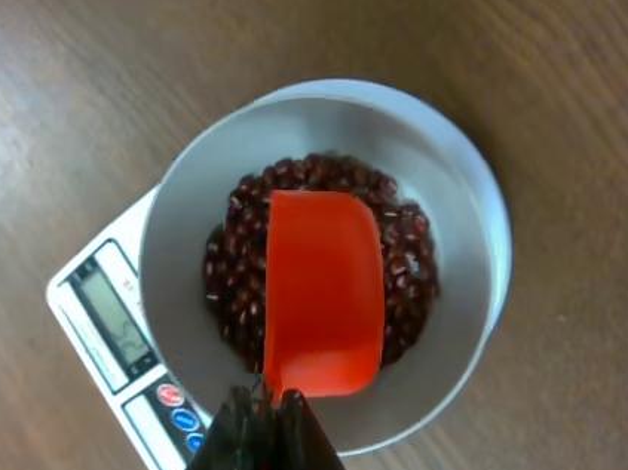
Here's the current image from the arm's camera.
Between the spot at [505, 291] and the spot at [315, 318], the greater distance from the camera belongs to the spot at [505, 291].
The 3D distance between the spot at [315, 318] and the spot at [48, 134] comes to 9.5 inches.
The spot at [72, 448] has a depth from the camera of 10.7 inches.
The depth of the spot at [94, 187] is 10.5 inches.
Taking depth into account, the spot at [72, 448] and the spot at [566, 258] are 11.2 inches apart.
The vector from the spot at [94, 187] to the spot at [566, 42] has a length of 9.8 inches.
